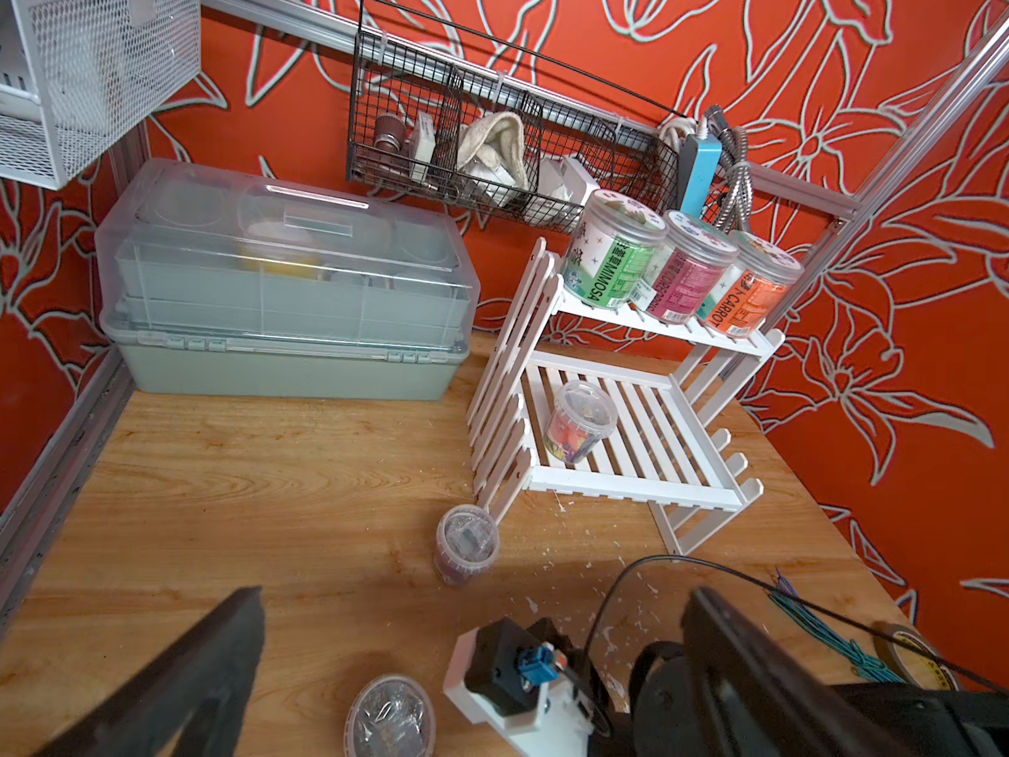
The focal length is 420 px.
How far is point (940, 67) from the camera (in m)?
0.692
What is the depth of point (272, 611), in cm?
41.3
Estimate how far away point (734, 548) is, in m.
0.639
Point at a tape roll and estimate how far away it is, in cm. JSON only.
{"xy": [922, 671], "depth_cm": 56.8}
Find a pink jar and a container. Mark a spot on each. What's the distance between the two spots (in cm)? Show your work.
Pink jar: pixel (695, 256), depth ≈ 42.0 cm
Container: pixel (619, 238), depth ≈ 39.6 cm
Difference across the image ≈ 8.4 cm
Depth difference = 42.0 - 39.6 = 2.4 cm
Total distance = √(difference across the image² + depth difference²) = √(8.4² + 2.4²) = 8.7 cm
